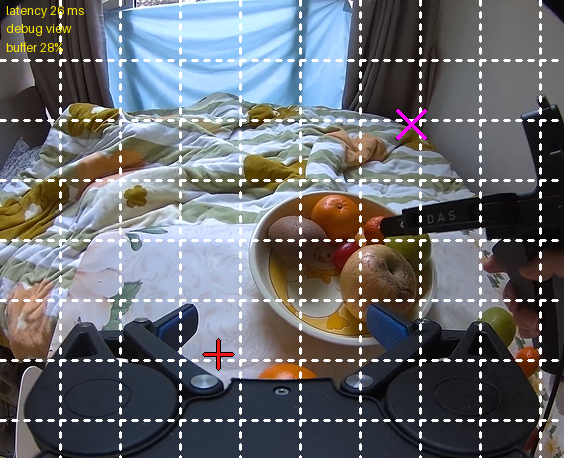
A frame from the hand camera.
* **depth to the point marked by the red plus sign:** 8 inches
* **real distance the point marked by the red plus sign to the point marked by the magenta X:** 56 inches
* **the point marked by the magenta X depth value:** 46 inches
